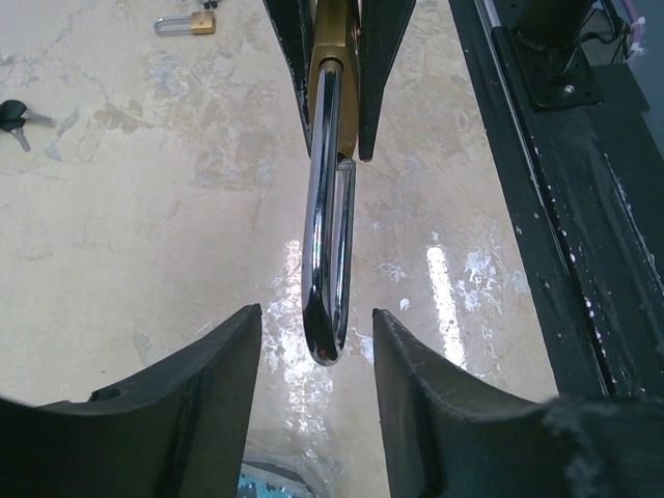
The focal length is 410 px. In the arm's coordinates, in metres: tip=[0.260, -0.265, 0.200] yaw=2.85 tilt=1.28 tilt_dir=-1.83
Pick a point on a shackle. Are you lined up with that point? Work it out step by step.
Shackle: pixel (328, 238)
Spot straight below the gripper: (349, 383)
Offset right in the picture ≈ 0.010 m, after correcting for the viewing angle (in raw pixels, the point is left of the landing spot)
Offset up in the picture ≈ 0.009 m
Picture right, in the arm's axes = (cos(yaw), sin(yaw)) = (cos(2.85), sin(2.85)) = (-0.958, 0.287)
Picture up, in the arm's axes = (-sin(yaw), cos(yaw)) = (-0.287, -0.958)
Move = offset right × picture right + offset up × picture up = 0.010 × (-0.958, 0.287) + 0.009 × (-0.287, -0.958) = (-0.012, -0.006) m
New position = tip + move = (0.260, -0.265) + (-0.012, -0.006) = (0.248, -0.271) m
Distance to move = √((-0.012)² + (-0.006)²) = 0.013 m
Lined up (within 0.02 m)? 0.013 < 0.02, so yes
